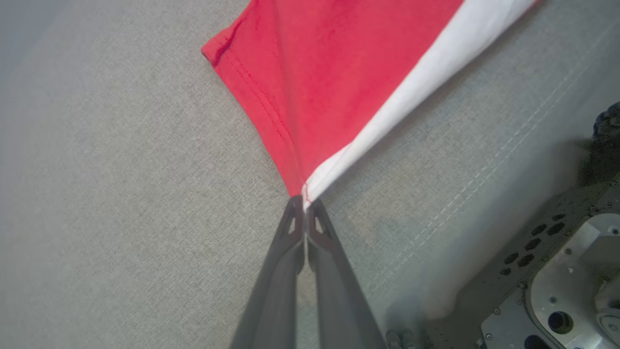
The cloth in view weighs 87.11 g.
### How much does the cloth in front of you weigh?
87.11 g

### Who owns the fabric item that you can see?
I can't tell who owns it from a photo.

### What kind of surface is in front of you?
It is a plain grey, fabric-like surface with a line of stitching.

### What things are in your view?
I can see a red and white piece of fabric, my gripper's fingers, and some metal machinery at the lower right.

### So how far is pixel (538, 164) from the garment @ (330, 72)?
130 mm

